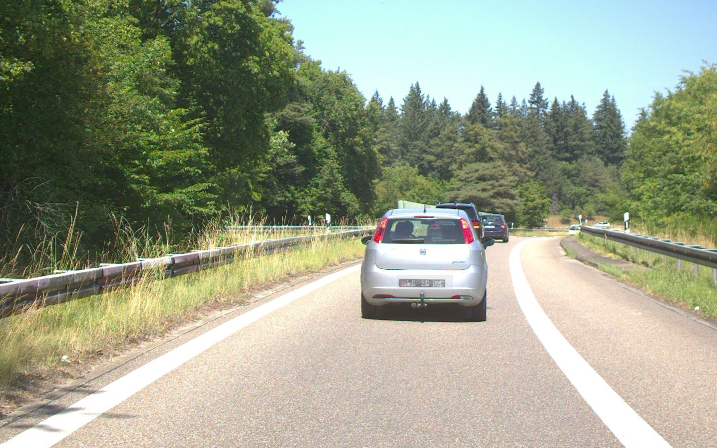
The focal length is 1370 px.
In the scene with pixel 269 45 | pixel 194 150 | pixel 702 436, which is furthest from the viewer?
pixel 269 45

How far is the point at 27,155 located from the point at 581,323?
14483mm

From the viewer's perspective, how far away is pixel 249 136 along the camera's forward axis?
4308cm

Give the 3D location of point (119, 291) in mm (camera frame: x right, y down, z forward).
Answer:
(-2792, 783, 16054)

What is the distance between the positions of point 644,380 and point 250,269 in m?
11.3

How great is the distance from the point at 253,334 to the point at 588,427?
6.75 metres

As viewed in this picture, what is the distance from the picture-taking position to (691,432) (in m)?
9.52

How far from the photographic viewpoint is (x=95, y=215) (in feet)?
96.1

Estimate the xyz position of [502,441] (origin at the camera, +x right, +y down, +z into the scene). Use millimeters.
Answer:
(953, 1434, 9116)

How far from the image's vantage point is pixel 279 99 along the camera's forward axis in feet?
142

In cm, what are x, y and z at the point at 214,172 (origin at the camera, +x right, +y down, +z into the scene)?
(-450, -160, 4280)

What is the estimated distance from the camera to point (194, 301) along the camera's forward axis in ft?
58.9

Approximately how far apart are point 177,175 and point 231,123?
6.81 meters

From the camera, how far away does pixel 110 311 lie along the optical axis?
49.0 ft

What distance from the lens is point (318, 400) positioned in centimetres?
1067

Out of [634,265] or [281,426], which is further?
[634,265]

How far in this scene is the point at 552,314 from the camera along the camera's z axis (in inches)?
783

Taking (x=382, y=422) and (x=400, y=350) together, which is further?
(x=400, y=350)

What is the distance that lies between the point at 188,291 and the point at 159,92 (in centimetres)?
1409

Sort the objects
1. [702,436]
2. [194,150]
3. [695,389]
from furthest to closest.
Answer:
1. [194,150]
2. [695,389]
3. [702,436]

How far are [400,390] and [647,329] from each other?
714 centimetres

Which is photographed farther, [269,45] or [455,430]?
[269,45]

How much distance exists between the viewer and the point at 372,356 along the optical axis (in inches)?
545
